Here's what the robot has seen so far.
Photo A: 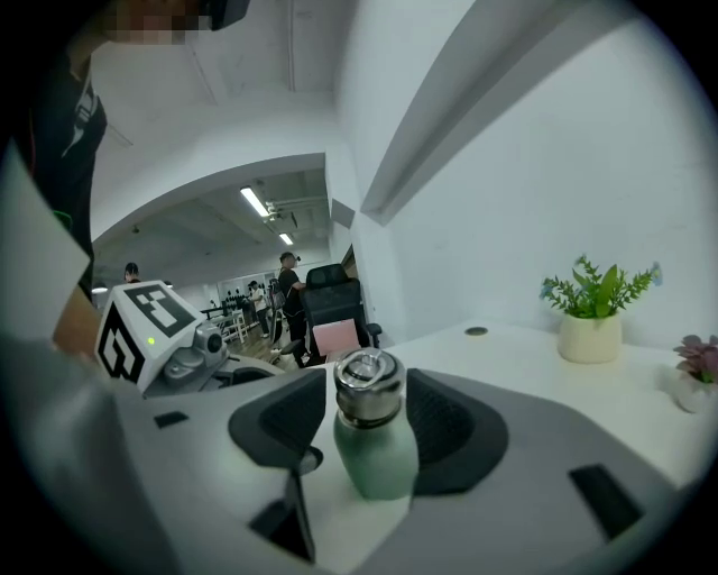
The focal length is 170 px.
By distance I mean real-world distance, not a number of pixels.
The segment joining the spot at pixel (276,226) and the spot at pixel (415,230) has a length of 4.36 meters.
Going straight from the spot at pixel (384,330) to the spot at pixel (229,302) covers 5.10 meters.
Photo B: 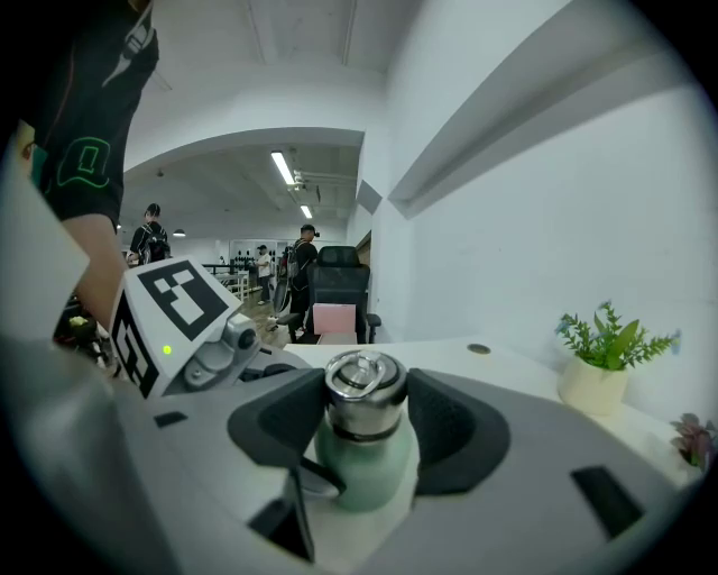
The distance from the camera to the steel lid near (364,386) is 0.08 meters.
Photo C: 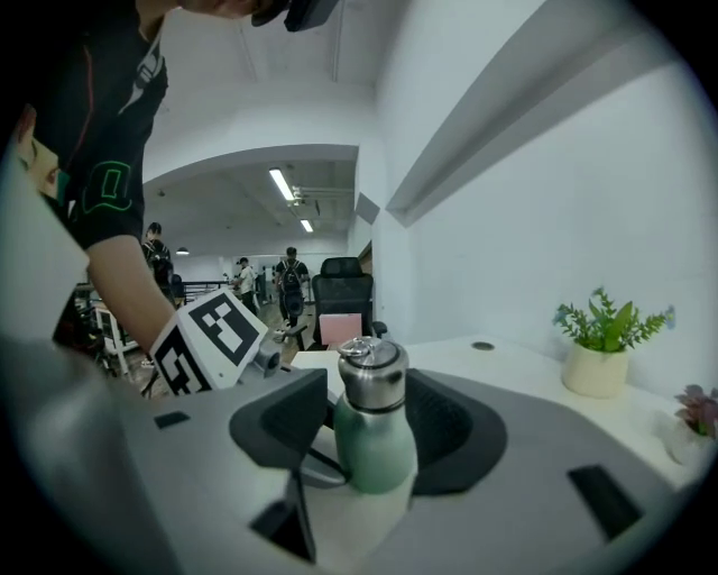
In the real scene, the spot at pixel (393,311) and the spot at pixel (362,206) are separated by 0.90 meters, point to point.
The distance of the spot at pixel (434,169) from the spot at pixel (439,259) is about 0.45 meters.
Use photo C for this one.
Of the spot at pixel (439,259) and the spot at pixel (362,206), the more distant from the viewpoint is the spot at pixel (362,206).
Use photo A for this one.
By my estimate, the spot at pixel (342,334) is 1.26 meters from the camera.
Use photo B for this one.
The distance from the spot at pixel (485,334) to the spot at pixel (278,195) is 5.61 meters.
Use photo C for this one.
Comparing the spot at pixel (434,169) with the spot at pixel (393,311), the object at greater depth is the spot at pixel (393,311).
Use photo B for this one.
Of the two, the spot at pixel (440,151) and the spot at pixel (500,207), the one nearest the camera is the spot at pixel (500,207).
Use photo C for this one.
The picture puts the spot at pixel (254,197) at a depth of 3.63 meters.
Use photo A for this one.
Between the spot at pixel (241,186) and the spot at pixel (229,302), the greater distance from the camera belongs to the spot at pixel (229,302).
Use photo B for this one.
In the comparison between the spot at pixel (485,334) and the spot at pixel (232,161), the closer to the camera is the spot at pixel (485,334).
